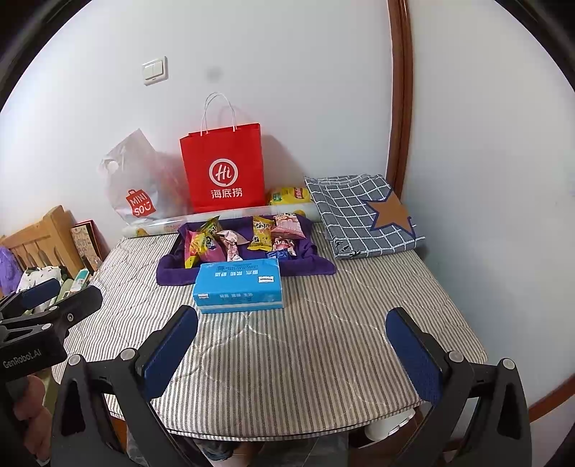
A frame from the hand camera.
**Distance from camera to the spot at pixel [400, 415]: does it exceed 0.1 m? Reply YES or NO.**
YES.

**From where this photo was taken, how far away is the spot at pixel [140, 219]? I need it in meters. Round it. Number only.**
0.58

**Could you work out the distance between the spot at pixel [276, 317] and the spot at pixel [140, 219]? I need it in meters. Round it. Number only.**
0.54

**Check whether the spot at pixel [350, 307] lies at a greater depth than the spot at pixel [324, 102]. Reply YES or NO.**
NO.

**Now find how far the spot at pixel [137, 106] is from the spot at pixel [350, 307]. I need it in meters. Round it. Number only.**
0.85

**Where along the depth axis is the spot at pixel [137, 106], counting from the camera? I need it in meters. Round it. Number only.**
0.49

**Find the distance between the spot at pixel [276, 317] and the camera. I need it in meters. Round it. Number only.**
0.37

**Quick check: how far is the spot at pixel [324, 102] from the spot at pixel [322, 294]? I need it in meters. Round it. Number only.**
0.57

